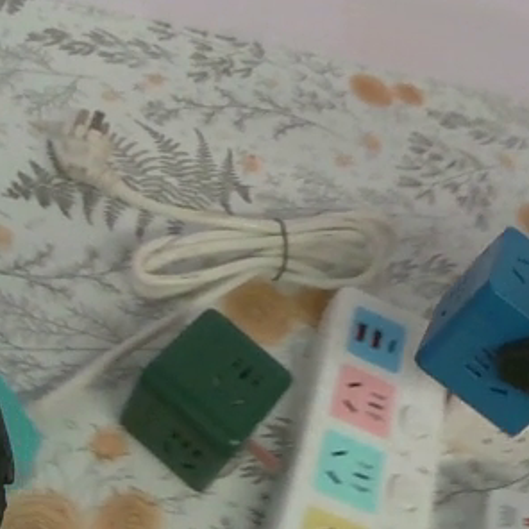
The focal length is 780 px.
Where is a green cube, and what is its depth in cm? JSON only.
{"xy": [211, 383], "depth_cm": 35.9}
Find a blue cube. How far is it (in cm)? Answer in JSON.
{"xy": [517, 295], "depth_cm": 33.3}
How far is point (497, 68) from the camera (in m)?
0.736
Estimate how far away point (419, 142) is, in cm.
65.3
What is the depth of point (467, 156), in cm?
66.8
